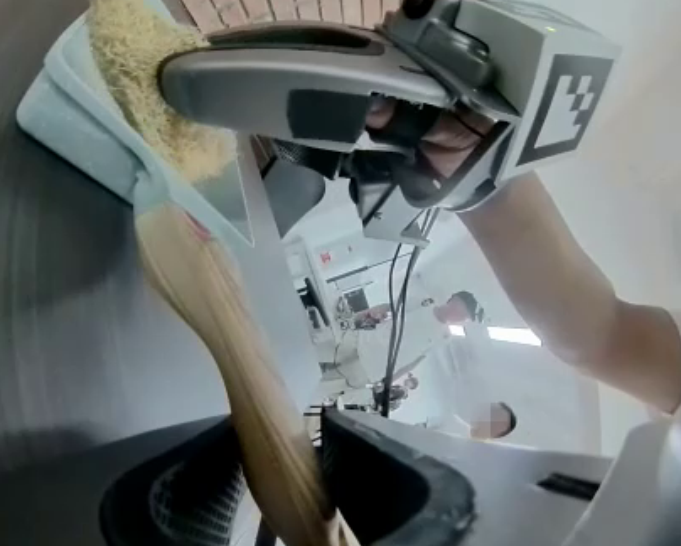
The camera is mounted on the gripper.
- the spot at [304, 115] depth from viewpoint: 80 mm
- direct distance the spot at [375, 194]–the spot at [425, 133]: 47 mm
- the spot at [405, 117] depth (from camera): 97 mm
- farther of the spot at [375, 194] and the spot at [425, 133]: the spot at [375, 194]
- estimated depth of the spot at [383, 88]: 75 mm
